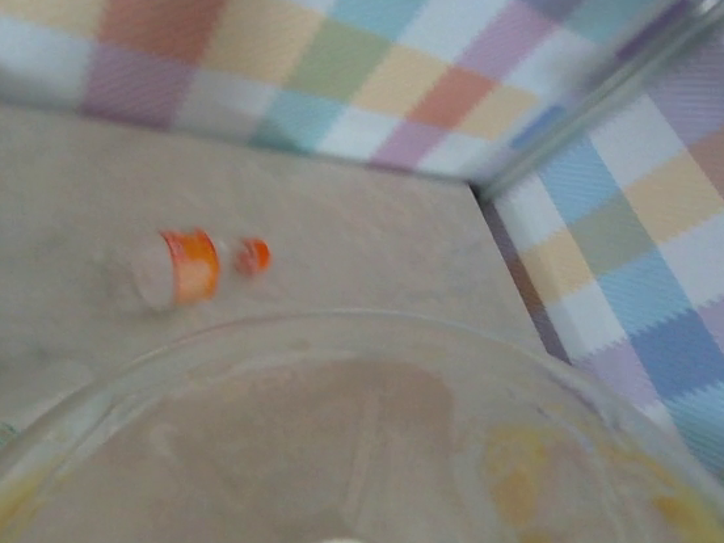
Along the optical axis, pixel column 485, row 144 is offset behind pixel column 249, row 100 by 0.227 m.
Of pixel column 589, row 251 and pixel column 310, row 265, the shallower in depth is pixel column 310, row 265.
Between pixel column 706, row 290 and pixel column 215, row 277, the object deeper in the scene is pixel column 706, row 290.
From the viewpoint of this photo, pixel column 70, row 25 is 0.383 m away.
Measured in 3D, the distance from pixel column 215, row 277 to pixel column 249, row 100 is 0.212 m.
